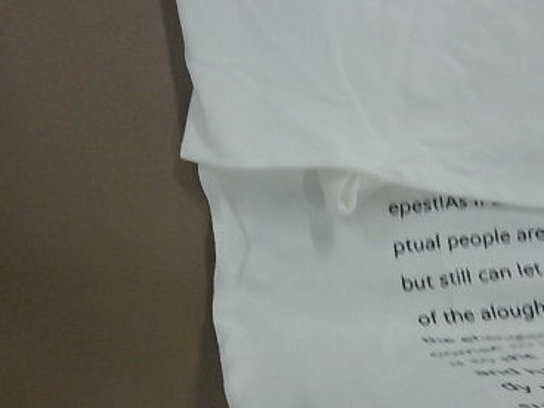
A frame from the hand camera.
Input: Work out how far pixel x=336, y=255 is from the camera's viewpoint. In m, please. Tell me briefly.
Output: That's 0.379 m.
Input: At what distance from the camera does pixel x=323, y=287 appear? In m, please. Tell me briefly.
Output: Maybe 0.377 m.
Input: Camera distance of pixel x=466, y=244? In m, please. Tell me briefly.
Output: About 0.377 m.
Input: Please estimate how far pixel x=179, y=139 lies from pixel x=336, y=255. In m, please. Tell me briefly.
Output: My estimate is 0.109 m.
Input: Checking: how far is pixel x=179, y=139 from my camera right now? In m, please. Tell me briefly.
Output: Roughly 0.391 m from the viewpoint.
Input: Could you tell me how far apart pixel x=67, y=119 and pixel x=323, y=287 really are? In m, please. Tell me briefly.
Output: Around 0.171 m, point to point.
